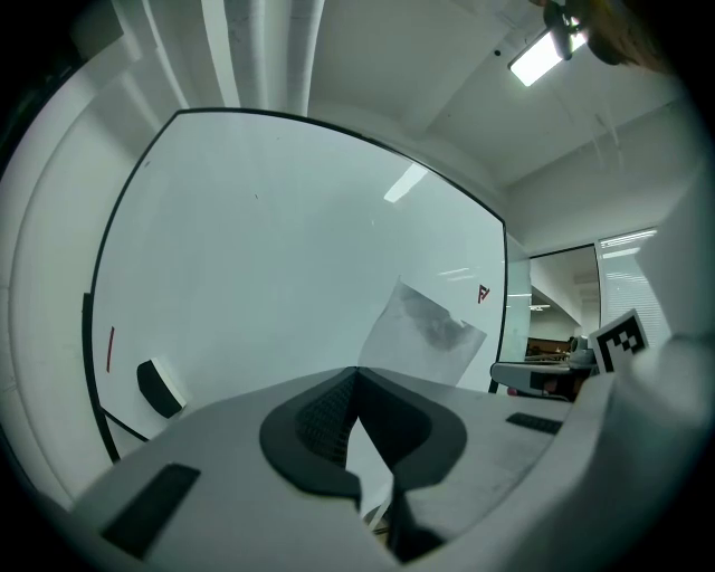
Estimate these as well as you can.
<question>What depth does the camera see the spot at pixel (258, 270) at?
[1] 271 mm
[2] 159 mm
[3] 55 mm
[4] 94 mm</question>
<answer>1</answer>
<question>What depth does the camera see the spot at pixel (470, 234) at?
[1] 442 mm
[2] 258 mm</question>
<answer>1</answer>
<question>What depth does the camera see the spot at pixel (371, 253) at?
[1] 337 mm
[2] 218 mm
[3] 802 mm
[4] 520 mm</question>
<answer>1</answer>
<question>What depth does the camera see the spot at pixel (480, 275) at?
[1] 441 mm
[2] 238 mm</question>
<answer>1</answer>
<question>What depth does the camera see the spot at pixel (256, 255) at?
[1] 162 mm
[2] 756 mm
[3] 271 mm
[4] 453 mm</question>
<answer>3</answer>
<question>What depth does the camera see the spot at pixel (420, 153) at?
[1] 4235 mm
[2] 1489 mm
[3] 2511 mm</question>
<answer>2</answer>
